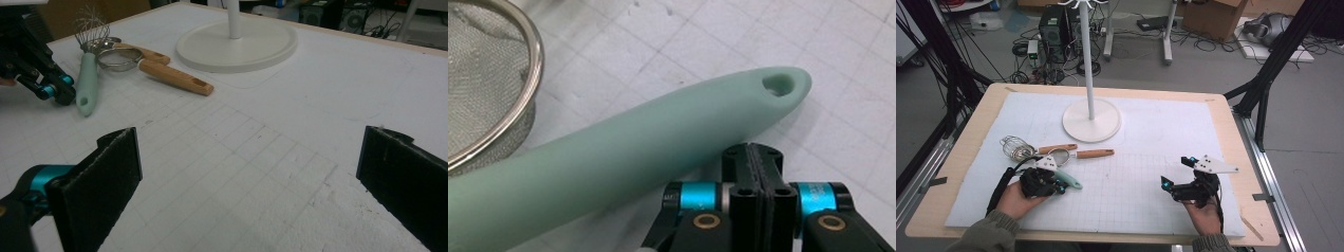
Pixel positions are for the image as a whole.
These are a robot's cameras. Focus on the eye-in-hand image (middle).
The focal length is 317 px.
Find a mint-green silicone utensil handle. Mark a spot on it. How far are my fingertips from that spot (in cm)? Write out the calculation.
Where the fingertips would meet: pixel (745, 176), depth: about 11.4 cm
Mint-green silicone utensil handle: pixel (591, 178), depth: about 9.0 cm
Ahead = object depth - fingertip depth = 9.0 - 11.4 = -2.4 cm
Right of the fingertips: about -4.6 cm
Down from the fingertips: about -0.1 cm
Total distance = sqrt(ahead^2 + right^2 + down^2) = sqrt((-2.4)^2 + (-4.6)^2 + (-0.1)^2) = 5.2 cm
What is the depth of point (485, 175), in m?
0.082
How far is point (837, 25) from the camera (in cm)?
14.3
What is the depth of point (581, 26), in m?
0.126
